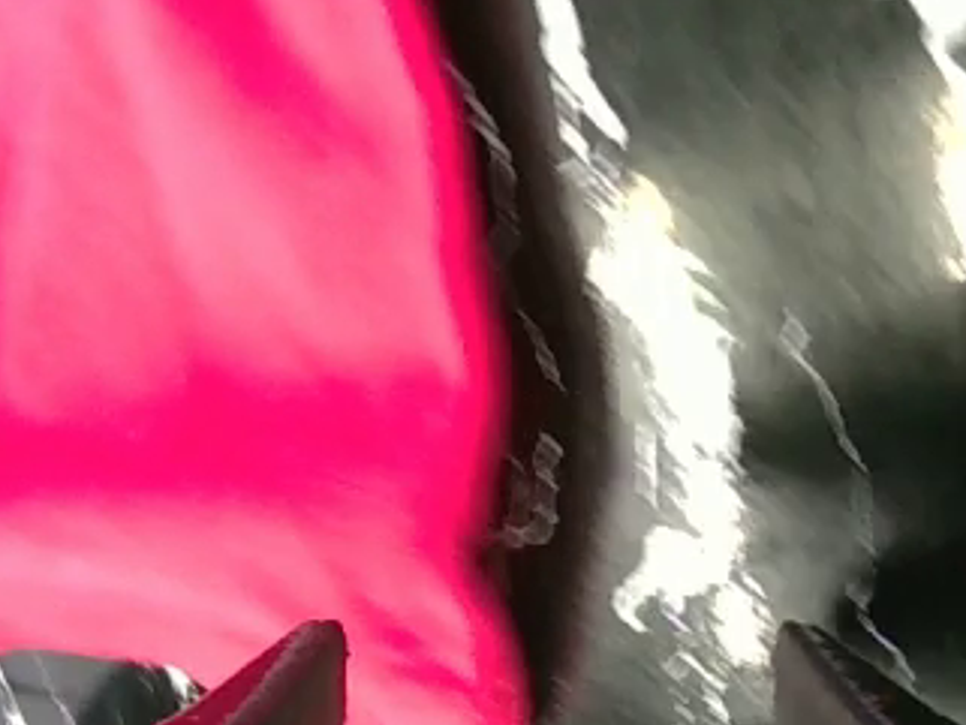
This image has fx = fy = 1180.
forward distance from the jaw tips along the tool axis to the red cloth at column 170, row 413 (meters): 0.056
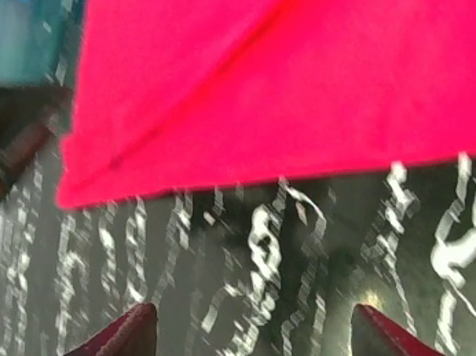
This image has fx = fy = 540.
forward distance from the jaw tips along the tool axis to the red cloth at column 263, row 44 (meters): 0.245
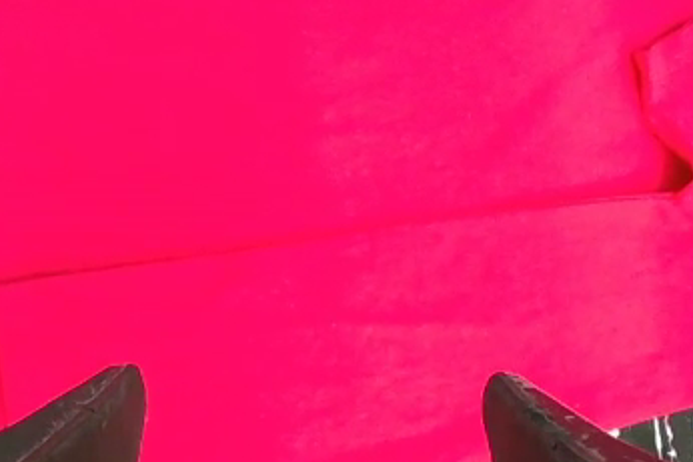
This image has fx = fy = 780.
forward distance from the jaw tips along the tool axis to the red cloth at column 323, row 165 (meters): 0.232
